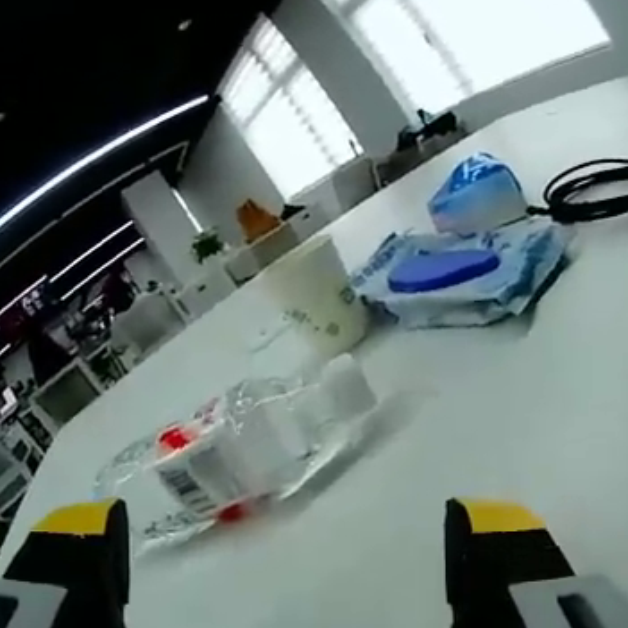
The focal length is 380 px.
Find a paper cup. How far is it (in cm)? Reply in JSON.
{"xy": [308, 283], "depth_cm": 27.8}
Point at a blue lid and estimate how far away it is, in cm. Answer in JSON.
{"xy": [428, 271], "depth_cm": 29.7}
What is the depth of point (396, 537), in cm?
13.0
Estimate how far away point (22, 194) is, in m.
3.116
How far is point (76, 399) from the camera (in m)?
2.187
